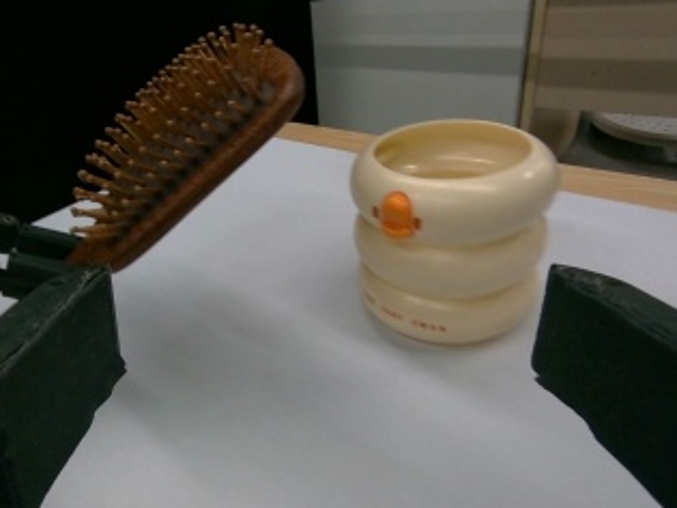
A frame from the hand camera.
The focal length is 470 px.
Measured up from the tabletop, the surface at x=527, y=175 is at 9.5 cm.
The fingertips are 12.9 cm off the tabletop.
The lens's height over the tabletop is 19.8 cm.
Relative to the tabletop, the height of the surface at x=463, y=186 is 9.7 cm.
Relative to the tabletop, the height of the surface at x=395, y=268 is 5.2 cm.
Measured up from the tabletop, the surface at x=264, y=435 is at 0.0 cm.
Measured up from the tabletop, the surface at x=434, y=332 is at 1.7 cm.
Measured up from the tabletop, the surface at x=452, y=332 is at 1.7 cm.
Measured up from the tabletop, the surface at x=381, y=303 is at 2.3 cm.
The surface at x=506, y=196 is 9.0 cm above the tabletop.
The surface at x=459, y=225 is 8.1 cm above the tabletop.
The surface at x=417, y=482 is 0.0 cm above the tabletop.
